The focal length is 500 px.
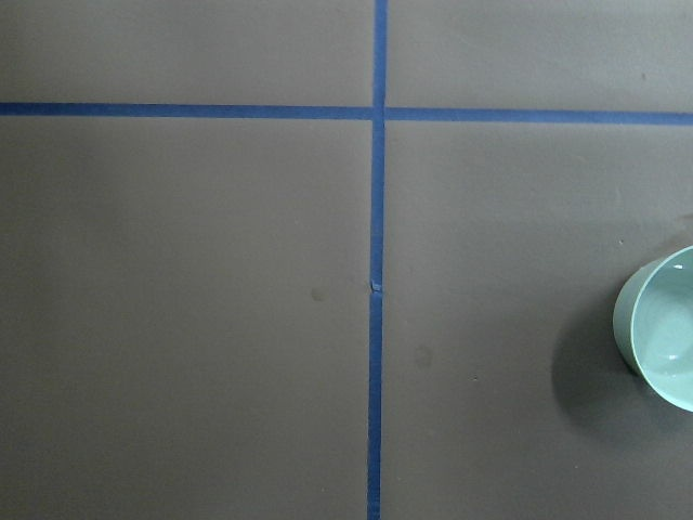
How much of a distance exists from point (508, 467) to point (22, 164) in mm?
432

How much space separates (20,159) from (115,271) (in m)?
0.109

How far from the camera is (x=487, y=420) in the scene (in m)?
0.385

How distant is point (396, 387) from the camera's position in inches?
15.08

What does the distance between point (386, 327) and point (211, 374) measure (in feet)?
0.446

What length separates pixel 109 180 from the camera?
376 mm

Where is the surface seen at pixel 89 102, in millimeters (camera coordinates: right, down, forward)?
(-192, -120, 375)

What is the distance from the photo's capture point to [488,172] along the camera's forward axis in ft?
1.255

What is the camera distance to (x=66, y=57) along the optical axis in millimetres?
374

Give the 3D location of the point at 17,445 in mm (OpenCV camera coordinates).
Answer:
(-247, 137, 376)

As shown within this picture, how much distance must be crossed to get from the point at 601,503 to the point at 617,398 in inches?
3.24

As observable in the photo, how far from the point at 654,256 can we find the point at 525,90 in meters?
0.161

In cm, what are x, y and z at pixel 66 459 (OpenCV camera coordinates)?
(-21.1, 14.8, 37.7)

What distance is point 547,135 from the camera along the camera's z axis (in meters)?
0.383

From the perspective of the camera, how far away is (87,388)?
0.377 m

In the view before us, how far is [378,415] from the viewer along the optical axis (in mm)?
383

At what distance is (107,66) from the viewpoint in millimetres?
375

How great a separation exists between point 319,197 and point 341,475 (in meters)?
0.211
